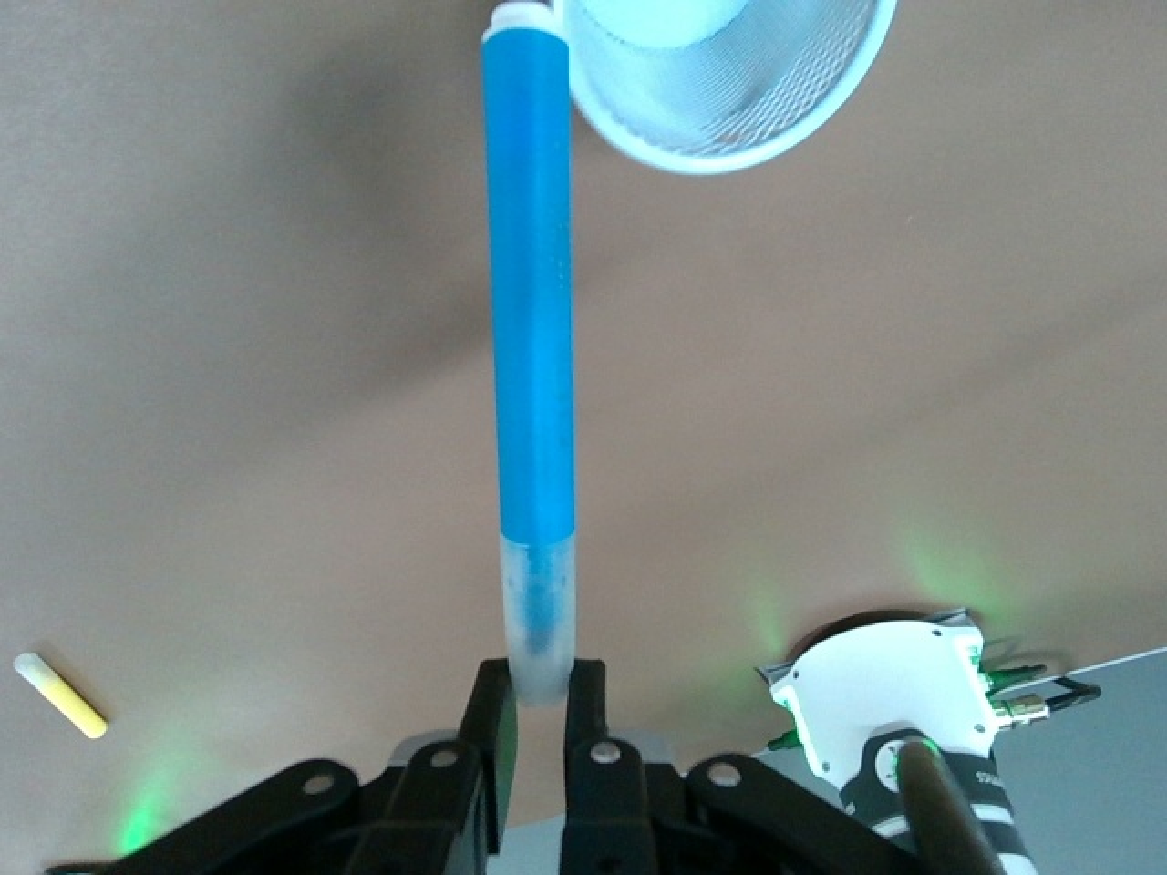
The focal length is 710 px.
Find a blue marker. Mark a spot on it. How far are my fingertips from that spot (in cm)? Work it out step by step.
Where the fingertips would meet: at (541, 697), depth ≈ 16.4 cm
Blue marker: at (524, 50), depth ≈ 11.5 cm
Forward = object depth - fingertip depth = 11.5 - 16.4 = -4.9 cm
Right of the fingertips ≈ 0.0 cm
Down from the fingertips ≈ -12.4 cm
Distance = √(forward² + right² + down²) = √((-4.9)² + 0.0² + (-12.4)²) = 13.3 cm
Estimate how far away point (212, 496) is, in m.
0.434
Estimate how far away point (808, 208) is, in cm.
32.6
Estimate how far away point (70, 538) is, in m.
0.452
